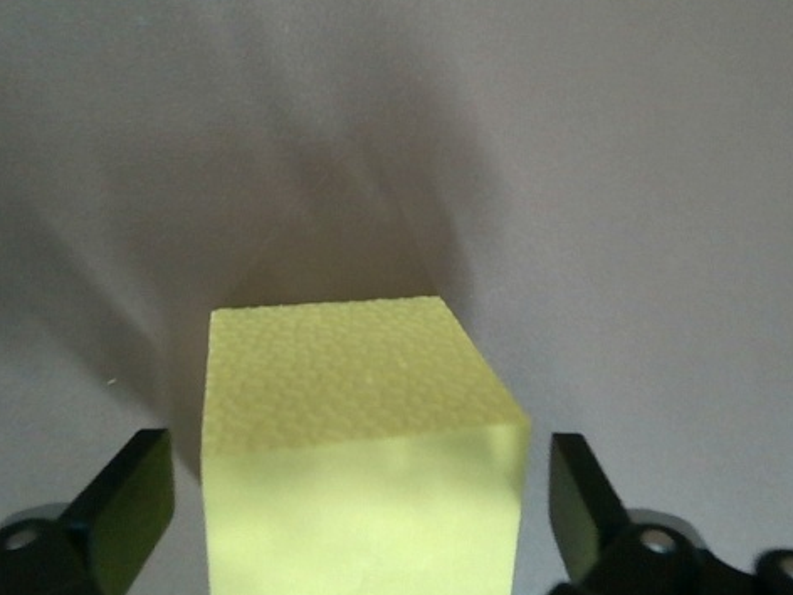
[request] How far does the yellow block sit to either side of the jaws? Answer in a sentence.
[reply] The left/right gap between the gripper fingers and the yellow block measures 0.4 centimetres right.
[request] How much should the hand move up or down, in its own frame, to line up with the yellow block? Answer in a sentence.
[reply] The up/down move of the end effector in its own frame that lines it up with the yellow block is 2.8 centimetres up.
